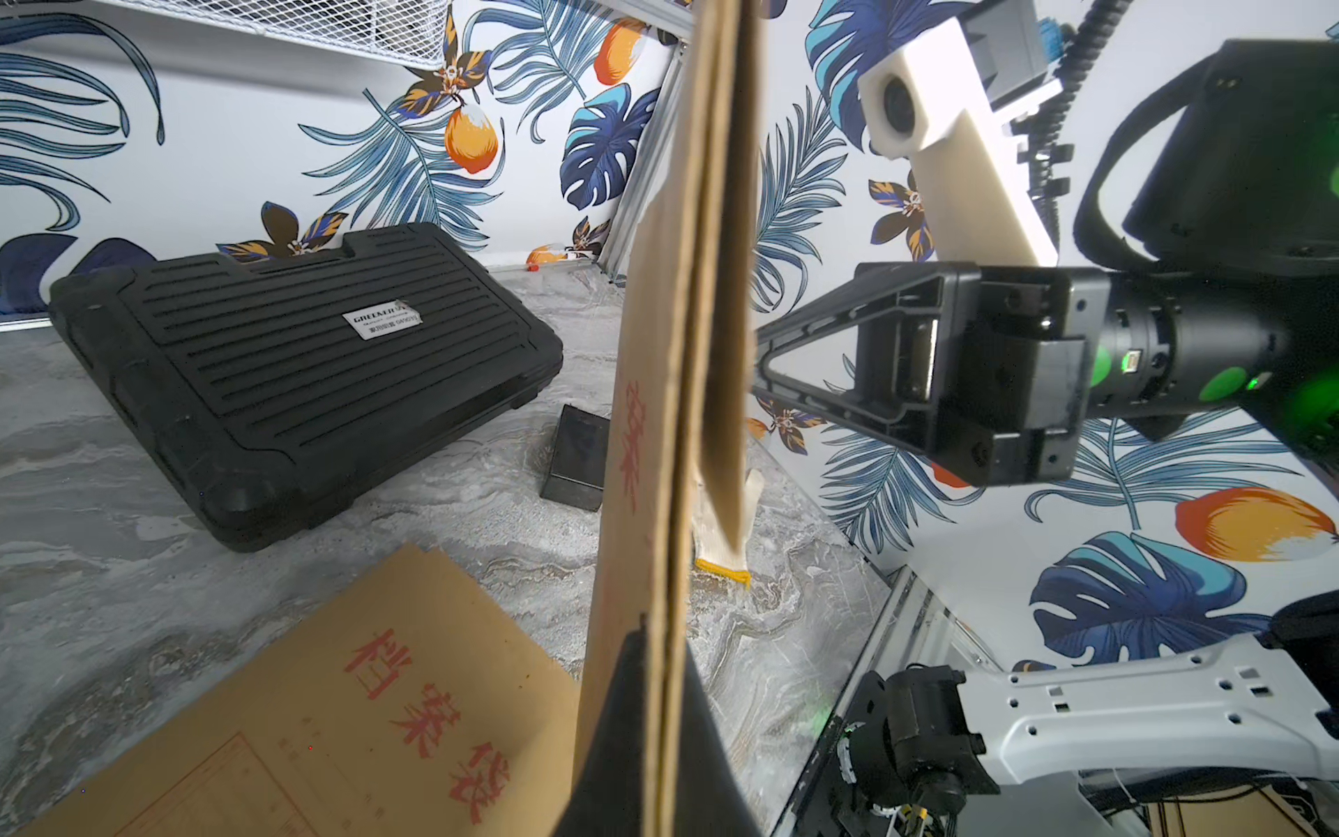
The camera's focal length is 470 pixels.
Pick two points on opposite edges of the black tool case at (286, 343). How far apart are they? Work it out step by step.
Physical span ≈ 36.4 cm
Endpoints: (135, 433), (457, 244)
Span in pixels = √((457 − 135)² + (433 − 244)²) = 373 px
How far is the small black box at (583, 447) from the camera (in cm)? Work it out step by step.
Physical span ≈ 10.5 cm
Endpoints: (569, 504), (592, 414)
Span in pixels = √((592 − 569)² + (504 − 414)²) = 93 px
Depth = focal length × physical span / span in pixels = 470 × 10.5 / 93 = 53.1 cm
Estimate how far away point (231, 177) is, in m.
0.466
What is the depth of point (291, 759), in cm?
31.3
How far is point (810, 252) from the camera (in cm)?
69.3
